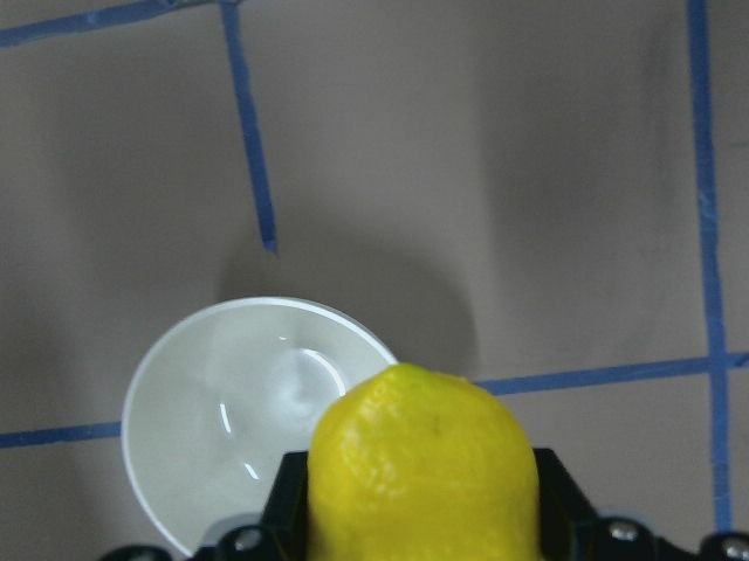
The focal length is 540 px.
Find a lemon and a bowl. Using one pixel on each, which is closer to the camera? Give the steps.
Lemon: pixel (423, 462), depth ≈ 12.2 cm
Bowl: pixel (232, 390), depth ≈ 33.2 cm
Compare the depths: 12.2 < 33.2
Answer: lemon
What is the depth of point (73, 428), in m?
0.35
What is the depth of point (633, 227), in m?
0.30
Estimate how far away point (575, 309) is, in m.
0.31
